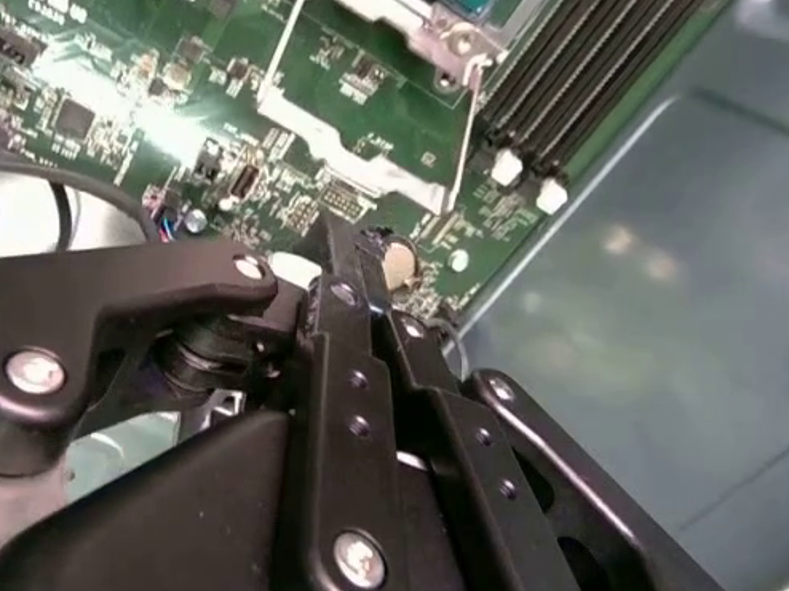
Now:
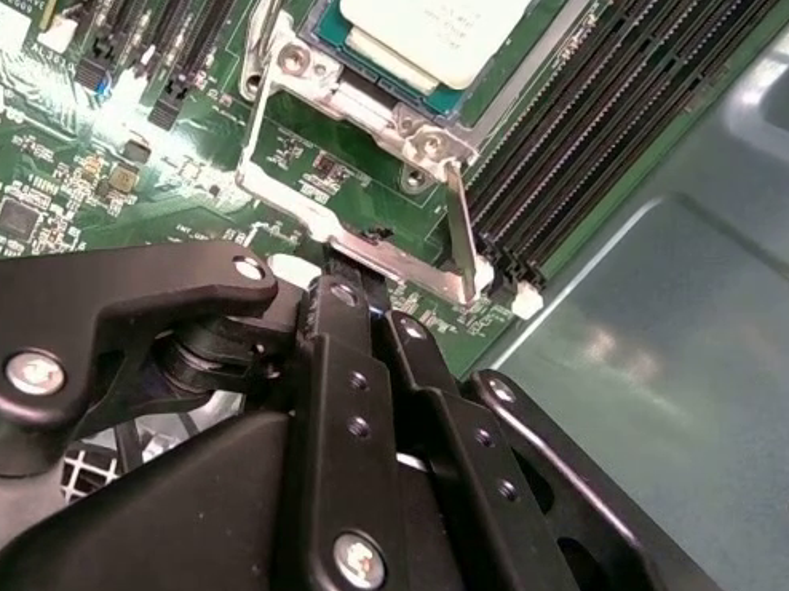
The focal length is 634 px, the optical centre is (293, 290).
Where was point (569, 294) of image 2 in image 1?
[590, 194]
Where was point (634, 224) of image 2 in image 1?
[652, 122]
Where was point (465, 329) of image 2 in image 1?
[490, 234]
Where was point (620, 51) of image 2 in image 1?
out of view
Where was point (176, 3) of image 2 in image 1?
out of view
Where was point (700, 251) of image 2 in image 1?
[715, 134]
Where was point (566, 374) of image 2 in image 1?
[589, 262]
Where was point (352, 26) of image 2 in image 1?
out of view
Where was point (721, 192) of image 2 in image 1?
[735, 80]
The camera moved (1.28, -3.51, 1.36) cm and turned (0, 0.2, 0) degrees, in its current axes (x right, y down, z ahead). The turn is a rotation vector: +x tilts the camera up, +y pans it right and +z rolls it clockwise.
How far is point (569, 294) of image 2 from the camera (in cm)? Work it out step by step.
Same point in image 1: (590, 194)
Lens distortion: small
Without the rotation = (590, 194) rotated by (0, -0.2, 0) degrees = (587, 194)
Disparity in y = 194 - 294 = -100 px
Pixels from centre = 194 - 290 = -96 px
Depth = (focal length * move down - pixels from centre * move ahead) / disparity = (634 * (-3.51) - (-96) * 1.36) / (-100) = (-2225.34 - (-130.56)) / (-100) = -2094.78 / (-100) = 20.9 cm
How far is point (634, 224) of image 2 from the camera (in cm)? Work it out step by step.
Same point in image 1: (652, 122)
Lens distortion: small
Without the rotation = (652, 122) rotated by (0, -0.2, 0) degrees = (649, 122)
Disparity in y = 122 - 224 = -102 px
Pixels from centre = 122 - 290 = -168 px
Depth = (focal length * move down - pixels from centre * move ahead) / disparity = (634 * (-3.51) - (-168) * 1.36) / (-102) = (-2225.34 - (-228.48)) / (-102) = -1996.86 / (-102) = 19.6 cm
